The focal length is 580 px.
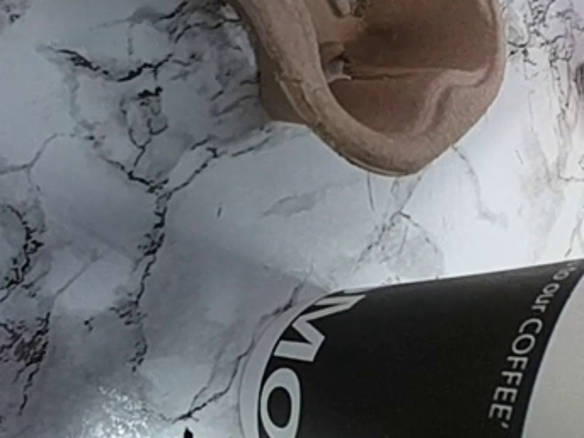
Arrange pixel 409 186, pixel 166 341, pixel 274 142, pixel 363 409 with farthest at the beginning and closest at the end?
pixel 409 186 → pixel 274 142 → pixel 166 341 → pixel 363 409

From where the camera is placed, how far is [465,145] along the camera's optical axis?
0.751 feet

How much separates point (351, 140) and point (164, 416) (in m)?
0.085

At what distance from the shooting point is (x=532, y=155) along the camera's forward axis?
0.263 m

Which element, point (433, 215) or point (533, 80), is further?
point (533, 80)

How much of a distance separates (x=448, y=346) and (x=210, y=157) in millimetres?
84

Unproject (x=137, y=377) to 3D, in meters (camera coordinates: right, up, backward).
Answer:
(-0.039, -0.041, -0.140)

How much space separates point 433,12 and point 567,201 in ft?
0.515

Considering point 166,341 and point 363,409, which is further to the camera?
point 166,341

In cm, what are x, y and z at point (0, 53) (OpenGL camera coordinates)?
(-7.0, 3.8, -12.1)

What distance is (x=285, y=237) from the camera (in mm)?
170

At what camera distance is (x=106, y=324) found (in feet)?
0.445

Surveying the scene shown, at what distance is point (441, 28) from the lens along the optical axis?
181mm

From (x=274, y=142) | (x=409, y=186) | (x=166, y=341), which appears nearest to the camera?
(x=166, y=341)

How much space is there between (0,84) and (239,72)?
69 mm

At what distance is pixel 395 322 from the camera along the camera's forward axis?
12.1 cm

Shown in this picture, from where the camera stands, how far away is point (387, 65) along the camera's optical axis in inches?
7.23

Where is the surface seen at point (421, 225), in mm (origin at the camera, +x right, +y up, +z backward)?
(47, -3, -208)

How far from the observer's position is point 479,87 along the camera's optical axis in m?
0.162

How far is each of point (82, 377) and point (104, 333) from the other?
0.49 inches

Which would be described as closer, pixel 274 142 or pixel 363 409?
pixel 363 409

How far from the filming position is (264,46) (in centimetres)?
11.9
